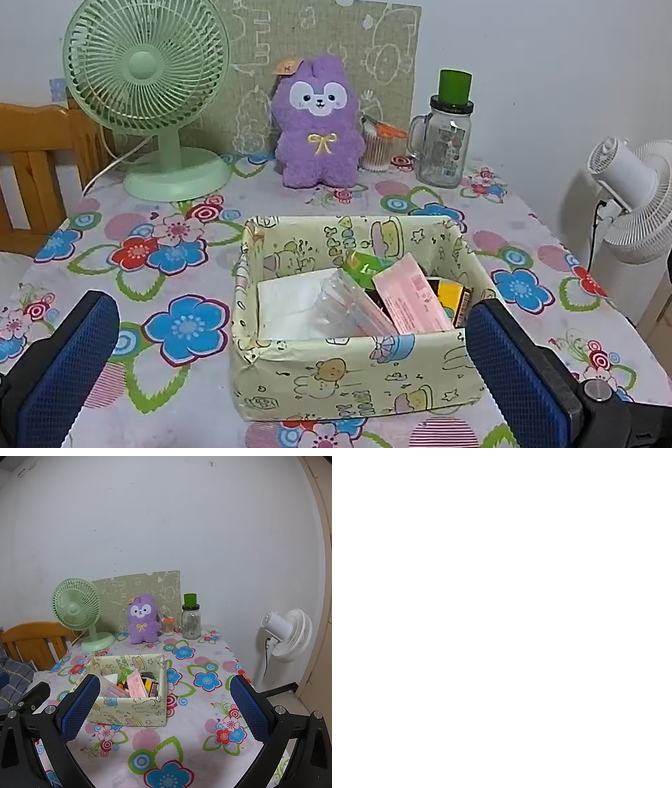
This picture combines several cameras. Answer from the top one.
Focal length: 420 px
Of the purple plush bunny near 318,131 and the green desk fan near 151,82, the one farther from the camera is the purple plush bunny.
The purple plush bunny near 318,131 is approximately 133 mm in width.
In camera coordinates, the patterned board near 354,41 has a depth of 697 mm.
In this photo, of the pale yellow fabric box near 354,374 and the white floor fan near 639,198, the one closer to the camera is the pale yellow fabric box.
